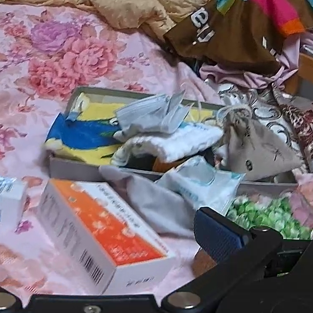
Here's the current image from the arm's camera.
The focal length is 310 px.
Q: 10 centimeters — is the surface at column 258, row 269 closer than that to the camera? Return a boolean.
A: True
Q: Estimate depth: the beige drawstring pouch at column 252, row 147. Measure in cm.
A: 42.7 centimeters.
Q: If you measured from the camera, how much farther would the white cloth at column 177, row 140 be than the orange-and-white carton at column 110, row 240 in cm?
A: 13.6 centimeters.
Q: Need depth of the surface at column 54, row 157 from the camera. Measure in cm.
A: 37.4 centimeters.
